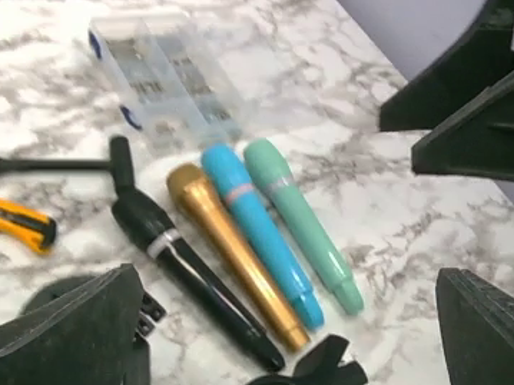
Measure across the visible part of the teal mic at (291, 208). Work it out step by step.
Actual size ~ 23.4 cm
Edges: (252, 142), (354, 313)
Apparent size = sqrt((354 - 252)**2 + (313 - 142)**2) = 199 px
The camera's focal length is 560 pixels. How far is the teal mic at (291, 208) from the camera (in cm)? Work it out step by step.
Depth = focal length * actual size / apparent size = 560 * 23.4 / 199 = 65.8 cm
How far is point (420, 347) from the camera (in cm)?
64.8
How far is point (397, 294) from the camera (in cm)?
68.0
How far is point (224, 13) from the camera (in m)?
0.861
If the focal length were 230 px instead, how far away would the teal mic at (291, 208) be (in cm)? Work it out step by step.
Depth = focal length * actual size / apparent size = 230 * 23.4 / 199 = 27.0 cm
